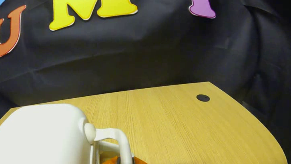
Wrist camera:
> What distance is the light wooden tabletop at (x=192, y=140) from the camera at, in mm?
271 mm or so.
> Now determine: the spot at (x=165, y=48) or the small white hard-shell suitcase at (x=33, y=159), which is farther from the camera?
Probably the spot at (x=165, y=48).
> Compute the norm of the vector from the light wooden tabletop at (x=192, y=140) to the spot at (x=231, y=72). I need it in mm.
Roughly 516 mm in a straight line.
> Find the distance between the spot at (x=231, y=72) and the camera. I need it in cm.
About 57.7 cm.
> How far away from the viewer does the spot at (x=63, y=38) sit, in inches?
Around 15.4 in.
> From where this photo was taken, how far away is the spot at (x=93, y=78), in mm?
Roughly 479 mm from the viewpoint.
